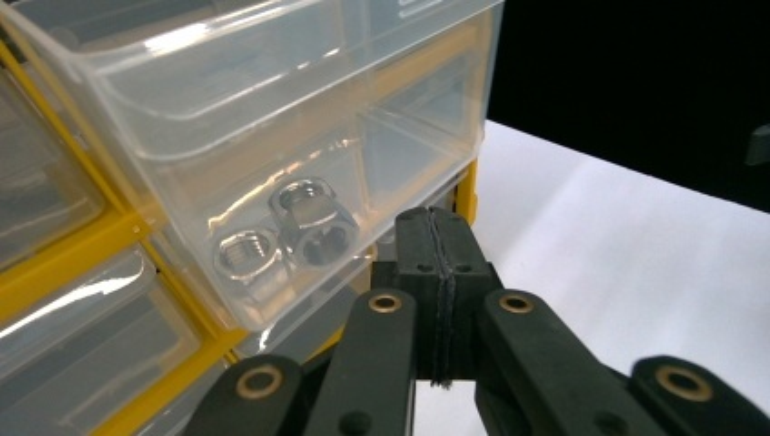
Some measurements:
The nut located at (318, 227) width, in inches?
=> 1.6
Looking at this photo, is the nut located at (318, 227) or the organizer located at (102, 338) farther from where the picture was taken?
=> nut
